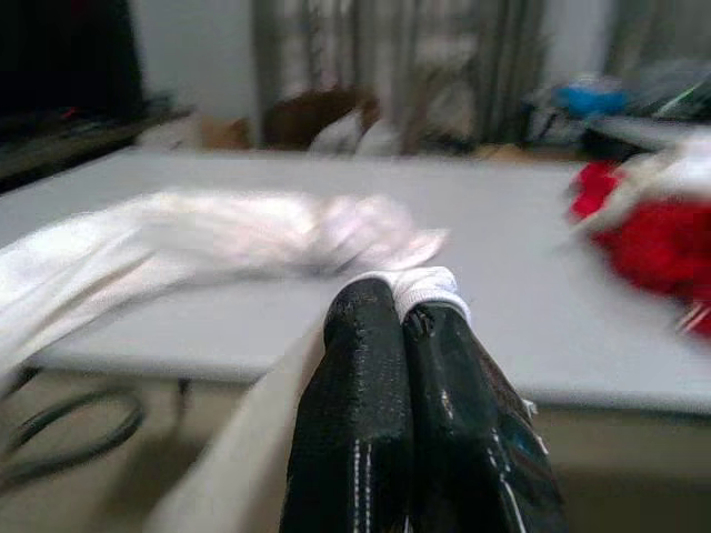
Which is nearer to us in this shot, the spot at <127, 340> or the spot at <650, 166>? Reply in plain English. Of the spot at <127, 340> and the spot at <650, 166>, the shallower in depth is the spot at <127, 340>.
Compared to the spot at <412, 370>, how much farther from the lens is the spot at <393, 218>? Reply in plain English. With the spot at <412, 370> set to zero depth, the spot at <393, 218> sits at 0.409 metres.
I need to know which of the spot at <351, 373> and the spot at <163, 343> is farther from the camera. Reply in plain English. Between the spot at <163, 343> and the spot at <351, 373>, the one that lies farther from the camera is the spot at <163, 343>.
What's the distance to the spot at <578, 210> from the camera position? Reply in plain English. The spot at <578, 210> has a depth from the camera of 0.604 metres.
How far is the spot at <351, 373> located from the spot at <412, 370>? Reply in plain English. A string stretched from the spot at <351, 373> to the spot at <412, 370> would measure 0.010 metres.
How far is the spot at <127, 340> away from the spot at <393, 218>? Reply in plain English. The distance separating the spot at <127, 340> and the spot at <393, 218> is roughly 0.274 metres.
